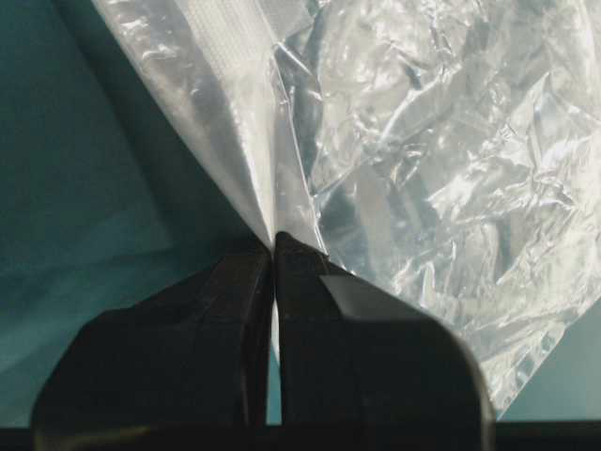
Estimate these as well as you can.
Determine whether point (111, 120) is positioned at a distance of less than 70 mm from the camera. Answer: No
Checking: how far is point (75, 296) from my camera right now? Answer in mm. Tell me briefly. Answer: Point (75, 296) appears at a camera distance of 134 mm.
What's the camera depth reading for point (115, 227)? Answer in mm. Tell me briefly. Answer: Point (115, 227) sits 135 mm from the camera.
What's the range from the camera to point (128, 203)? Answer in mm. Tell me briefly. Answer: From the lens, point (128, 203) is about 135 mm away.
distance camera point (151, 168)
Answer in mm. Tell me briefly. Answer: The picture puts point (151, 168) at a depth of 145 mm.
